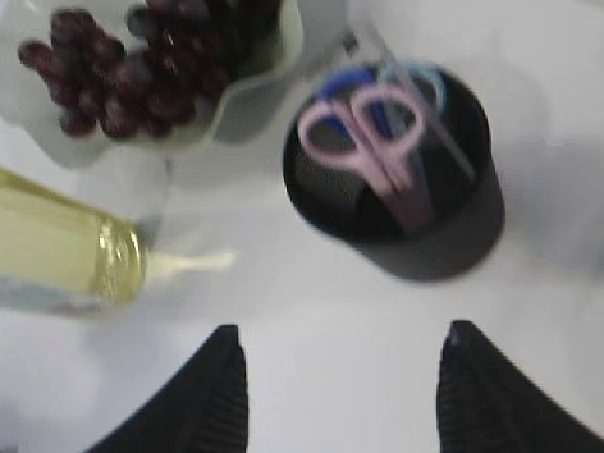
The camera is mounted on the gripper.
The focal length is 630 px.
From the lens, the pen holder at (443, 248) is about 0.265 m away.
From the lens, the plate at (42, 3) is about 0.440 m away.
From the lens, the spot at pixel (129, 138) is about 0.349 m away.
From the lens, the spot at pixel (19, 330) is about 0.415 m away.
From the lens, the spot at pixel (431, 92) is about 0.245 m away.
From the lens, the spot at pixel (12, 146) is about 0.468 m away.
